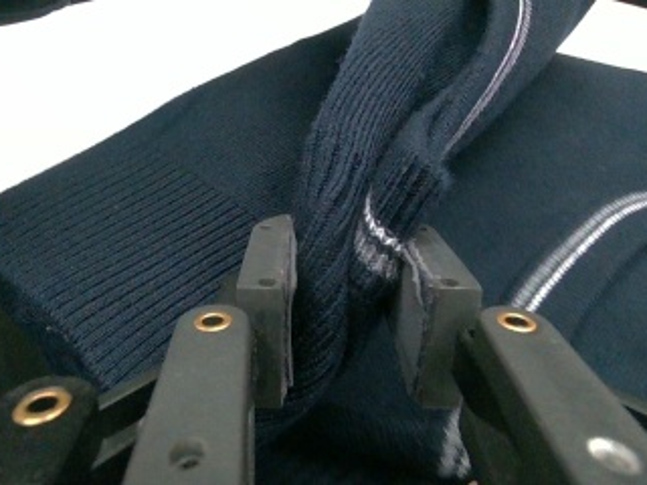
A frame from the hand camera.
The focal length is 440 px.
Which is at a greater distance from the camera, the point at [19, 89] or the point at [575, 35]? Answer: The point at [575, 35].
Which is at a greater distance from the camera, the point at [207, 350] or the point at [261, 255]? Answer: The point at [261, 255].
Which is at a greater distance from the camera, the point at [61, 25] or the point at [373, 265]? Answer: The point at [61, 25].
Estimate the camera's range to the point at [599, 57]. Measure in centimeters. Answer: 33.4 centimeters.
If I drew a straight line from the point at [373, 265] to the point at [19, 89], how long would it be (centimeters)? Answer: 30.7 centimeters.
Say how far the point at [599, 57] is from the point at [575, 35]. Measure in centimeters. Answer: 4.1 centimeters.
